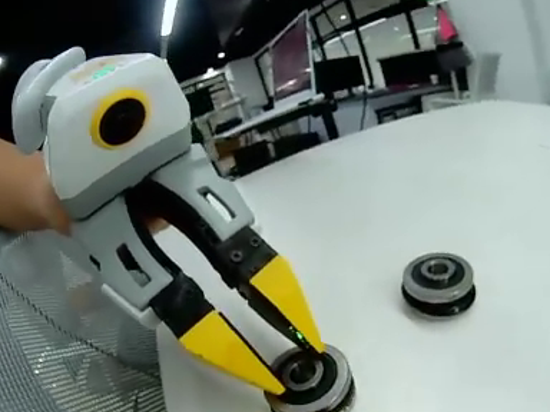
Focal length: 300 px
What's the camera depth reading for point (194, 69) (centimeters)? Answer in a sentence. Point (194, 69) sits about 464.3 cm away.
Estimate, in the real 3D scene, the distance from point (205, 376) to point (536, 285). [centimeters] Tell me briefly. Around 21.5 cm.
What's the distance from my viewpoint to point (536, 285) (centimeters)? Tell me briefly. Close to 12.8 cm.
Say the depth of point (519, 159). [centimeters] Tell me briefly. About 30.6 cm from the camera.
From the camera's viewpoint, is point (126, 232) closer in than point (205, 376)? Yes.
